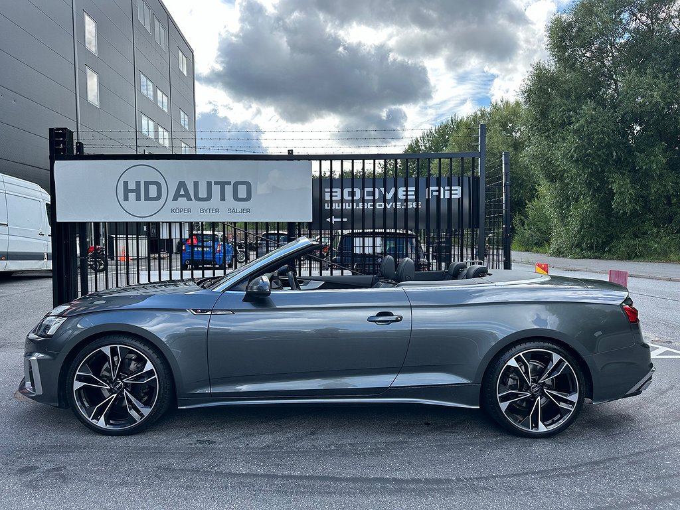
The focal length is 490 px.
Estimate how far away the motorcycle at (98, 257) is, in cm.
619.5
